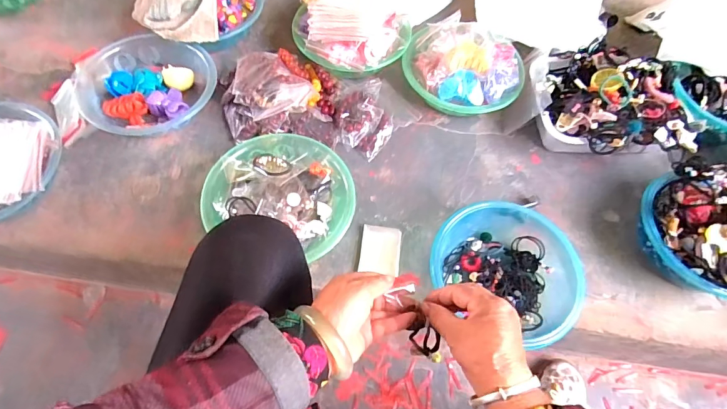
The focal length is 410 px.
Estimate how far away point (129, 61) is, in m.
0.737
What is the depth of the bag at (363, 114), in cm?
79.1
